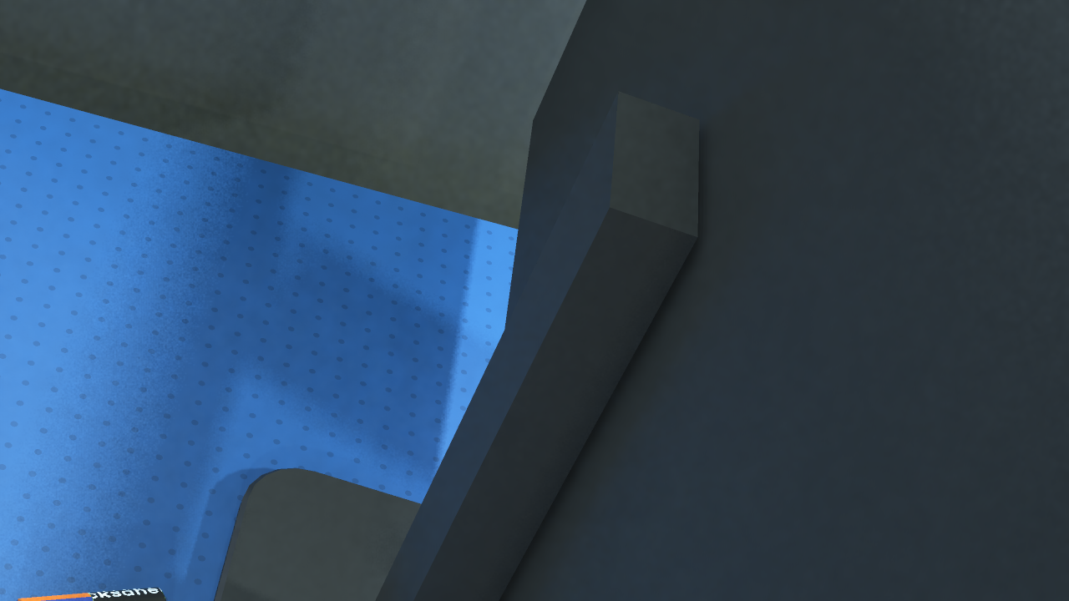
Is it the surface at (x=614, y=406) or the surface at (x=240, y=560) that's farther from the camera? Answer: surface at (x=240, y=560)
Between the surface at (x=425, y=487) and the surface at (x=1065, y=2), which is further from where the shot was taken? Answer: surface at (x=425, y=487)
By what amount is the surface at (x=267, y=593) deeper than the surface at (x=431, y=542) in centimeters? A rough figure will do. Number only. Answer: 10
Judging from the image, how far is the surface at (x=928, y=349) from the surface at (x=614, y=406) in centimeters? A rough figure will do. Number only. Answer: 22
Guess how far the surface at (x=928, y=349) is from the lens. Measure in centimeters. A rough figure will do. Number only. Answer: 31
dist the surface at (x=425, y=487) to the surface at (x=240, y=560) in centimeters? A rough figure will do. Number only. Answer: 10
